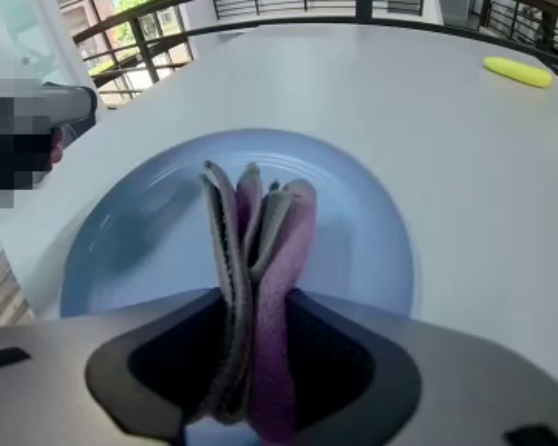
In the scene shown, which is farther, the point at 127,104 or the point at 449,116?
the point at 127,104

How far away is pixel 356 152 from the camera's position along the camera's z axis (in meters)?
0.239

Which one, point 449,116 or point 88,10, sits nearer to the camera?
point 449,116

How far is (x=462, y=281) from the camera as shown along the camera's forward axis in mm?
151

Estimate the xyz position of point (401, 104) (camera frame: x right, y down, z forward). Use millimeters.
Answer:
(179, -163, 288)

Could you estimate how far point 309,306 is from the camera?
3.60 inches

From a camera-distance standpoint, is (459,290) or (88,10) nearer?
(459,290)

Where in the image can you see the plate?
(136, 232)

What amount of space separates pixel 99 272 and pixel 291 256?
0.560 feet

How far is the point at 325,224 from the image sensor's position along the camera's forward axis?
179 mm

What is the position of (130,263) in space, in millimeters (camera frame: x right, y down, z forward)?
(-126, 39, 181)

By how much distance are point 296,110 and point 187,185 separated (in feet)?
0.615

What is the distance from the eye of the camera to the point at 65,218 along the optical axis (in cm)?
22.5

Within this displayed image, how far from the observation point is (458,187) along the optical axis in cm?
19.9

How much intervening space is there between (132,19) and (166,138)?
1491 millimetres

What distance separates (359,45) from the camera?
0.463 metres

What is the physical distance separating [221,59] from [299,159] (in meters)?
0.479

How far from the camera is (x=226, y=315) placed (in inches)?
3.90
